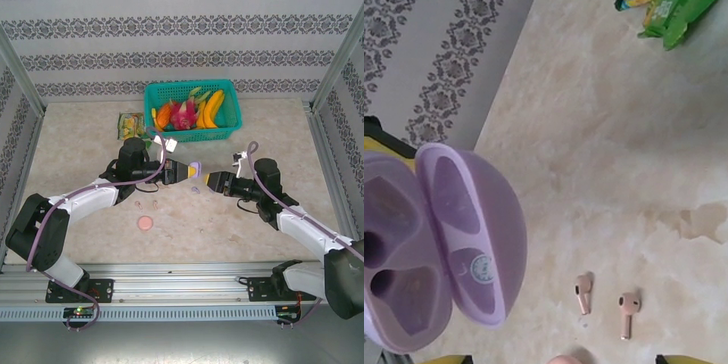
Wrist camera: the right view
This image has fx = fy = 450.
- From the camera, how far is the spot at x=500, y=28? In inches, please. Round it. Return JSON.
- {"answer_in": 32}
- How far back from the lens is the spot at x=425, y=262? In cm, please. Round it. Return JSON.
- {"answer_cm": 11}
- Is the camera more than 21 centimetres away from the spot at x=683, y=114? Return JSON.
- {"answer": true}
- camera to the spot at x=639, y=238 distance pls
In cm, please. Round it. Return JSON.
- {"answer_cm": 34}
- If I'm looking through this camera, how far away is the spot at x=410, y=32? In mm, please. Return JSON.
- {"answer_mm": 751}
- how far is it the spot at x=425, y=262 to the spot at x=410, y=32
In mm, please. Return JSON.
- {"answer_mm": 721}
